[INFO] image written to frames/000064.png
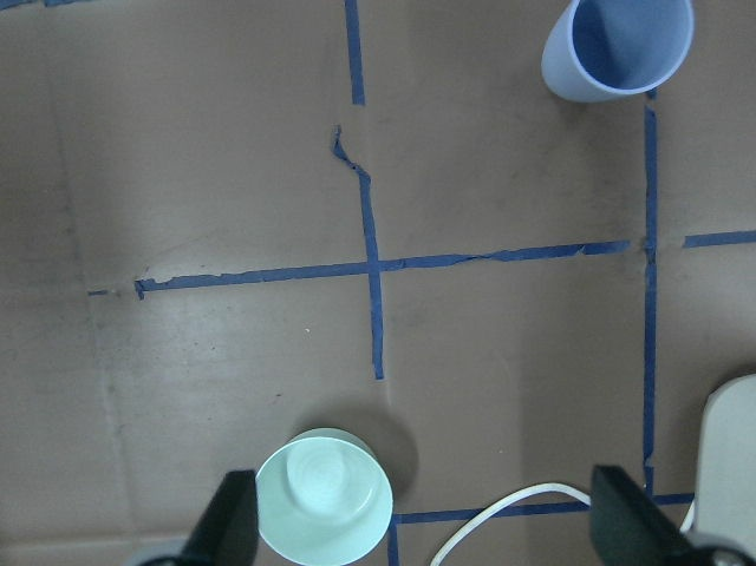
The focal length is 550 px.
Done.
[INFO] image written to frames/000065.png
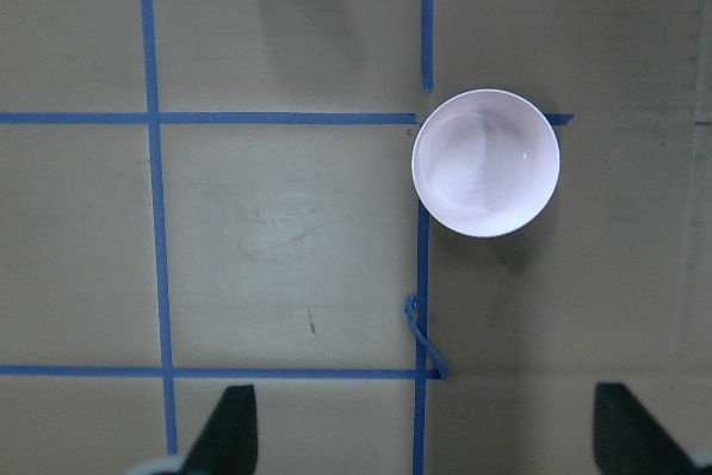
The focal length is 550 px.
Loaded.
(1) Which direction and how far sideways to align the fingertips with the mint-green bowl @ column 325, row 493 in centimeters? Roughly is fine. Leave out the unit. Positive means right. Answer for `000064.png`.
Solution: -6
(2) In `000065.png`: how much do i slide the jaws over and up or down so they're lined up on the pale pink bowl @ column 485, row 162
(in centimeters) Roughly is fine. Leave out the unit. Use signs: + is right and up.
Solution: 8, 5
